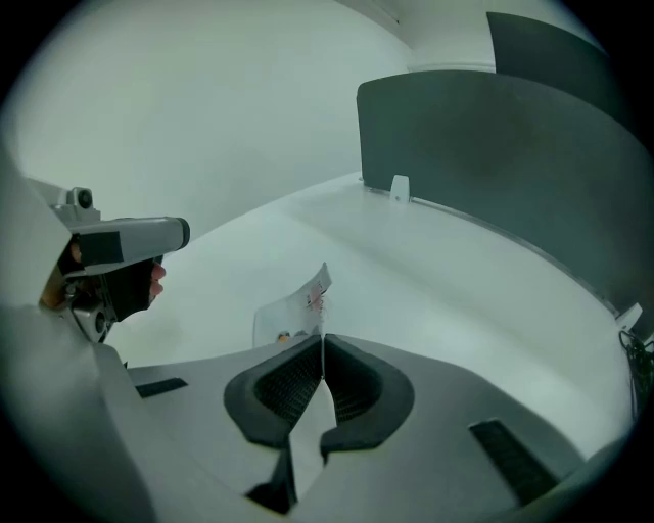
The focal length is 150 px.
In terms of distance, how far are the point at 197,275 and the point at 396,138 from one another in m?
0.447

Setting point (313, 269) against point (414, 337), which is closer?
point (414, 337)

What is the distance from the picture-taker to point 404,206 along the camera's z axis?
295mm

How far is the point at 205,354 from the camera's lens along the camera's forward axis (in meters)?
0.119

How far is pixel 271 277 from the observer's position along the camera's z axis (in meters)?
0.192

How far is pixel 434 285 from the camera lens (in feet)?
0.479

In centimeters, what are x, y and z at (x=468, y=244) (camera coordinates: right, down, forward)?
(21.7, -2.0, 18.3)

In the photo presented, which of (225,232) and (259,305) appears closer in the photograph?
(259,305)

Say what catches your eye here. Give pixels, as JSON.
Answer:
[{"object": "clear printed wrapper", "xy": [295, 313]}]

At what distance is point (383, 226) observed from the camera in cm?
24.6

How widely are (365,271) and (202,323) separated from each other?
0.206 metres

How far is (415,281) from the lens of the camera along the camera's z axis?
0.155 metres

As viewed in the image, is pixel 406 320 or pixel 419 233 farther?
pixel 419 233

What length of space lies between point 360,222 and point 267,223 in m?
0.197

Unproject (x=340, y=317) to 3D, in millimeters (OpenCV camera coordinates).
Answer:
(15, 56, 138)

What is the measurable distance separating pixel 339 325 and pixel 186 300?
223 millimetres

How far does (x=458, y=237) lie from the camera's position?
0.650 feet

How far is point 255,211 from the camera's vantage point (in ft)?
1.287
